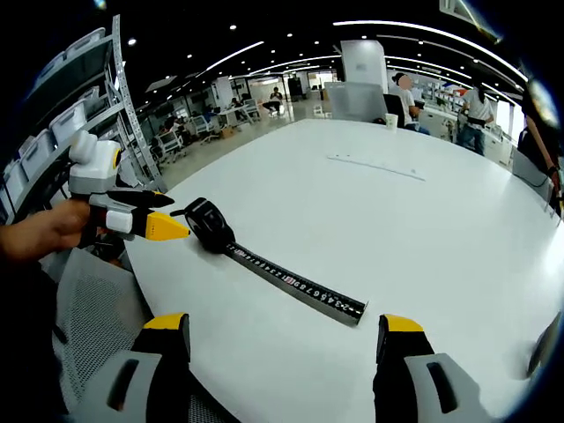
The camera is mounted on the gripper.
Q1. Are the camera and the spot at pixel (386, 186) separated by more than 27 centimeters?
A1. yes

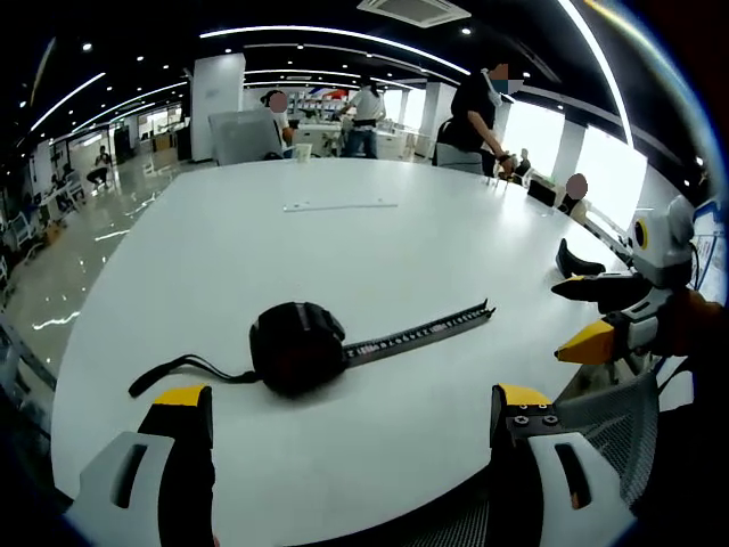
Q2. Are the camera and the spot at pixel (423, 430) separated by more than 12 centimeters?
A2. yes

